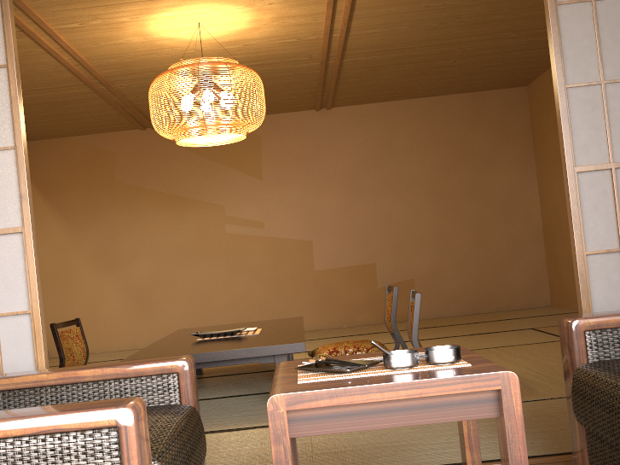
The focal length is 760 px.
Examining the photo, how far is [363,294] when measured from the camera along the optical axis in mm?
8583

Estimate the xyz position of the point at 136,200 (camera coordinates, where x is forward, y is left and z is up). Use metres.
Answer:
(8.59, 1.98, 0.37)

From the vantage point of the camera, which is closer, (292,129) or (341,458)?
(341,458)

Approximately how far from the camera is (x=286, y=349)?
3.99 metres

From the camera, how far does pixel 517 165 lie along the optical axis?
867cm

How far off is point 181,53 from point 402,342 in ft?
9.15

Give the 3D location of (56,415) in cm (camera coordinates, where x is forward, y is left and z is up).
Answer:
(148, 50, -36)

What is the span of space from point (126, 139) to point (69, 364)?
3918 mm

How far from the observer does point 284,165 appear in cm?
863

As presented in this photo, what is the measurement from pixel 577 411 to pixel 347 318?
6.42 meters

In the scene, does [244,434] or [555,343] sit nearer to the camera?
[244,434]

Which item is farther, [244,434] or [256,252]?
[256,252]

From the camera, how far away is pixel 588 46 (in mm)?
3376

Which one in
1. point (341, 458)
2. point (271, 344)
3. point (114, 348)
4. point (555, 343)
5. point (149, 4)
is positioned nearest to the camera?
point (341, 458)

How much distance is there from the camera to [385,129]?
8.66 m

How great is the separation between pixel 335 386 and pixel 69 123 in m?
6.95

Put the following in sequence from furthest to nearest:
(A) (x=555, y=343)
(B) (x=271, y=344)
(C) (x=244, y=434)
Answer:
(A) (x=555, y=343) > (B) (x=271, y=344) > (C) (x=244, y=434)

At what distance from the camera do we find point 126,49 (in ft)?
18.5

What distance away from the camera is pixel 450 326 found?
296 inches

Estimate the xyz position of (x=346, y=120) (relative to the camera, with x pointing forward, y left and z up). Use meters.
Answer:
(8.66, -0.41, 1.27)

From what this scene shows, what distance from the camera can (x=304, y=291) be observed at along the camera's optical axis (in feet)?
28.1

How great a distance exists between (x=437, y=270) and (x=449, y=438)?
5.59 metres

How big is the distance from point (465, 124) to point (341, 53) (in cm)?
278
